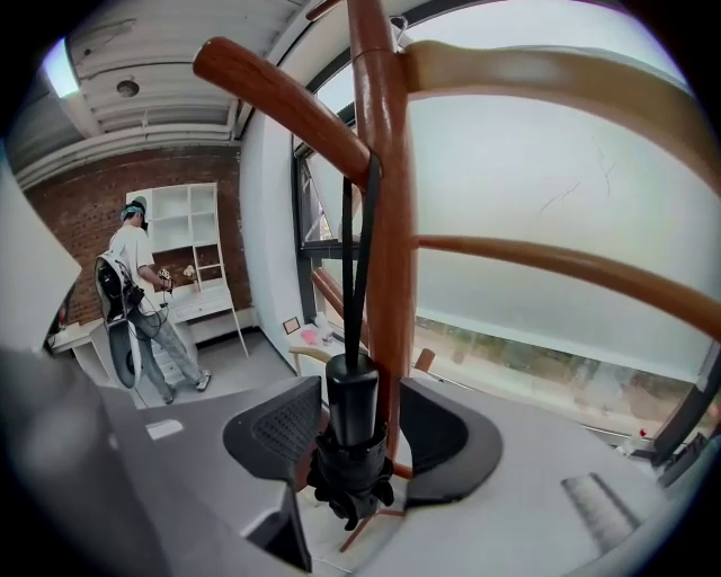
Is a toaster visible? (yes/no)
No
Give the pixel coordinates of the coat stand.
[381, 225]
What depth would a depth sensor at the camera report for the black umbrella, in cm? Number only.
9.6
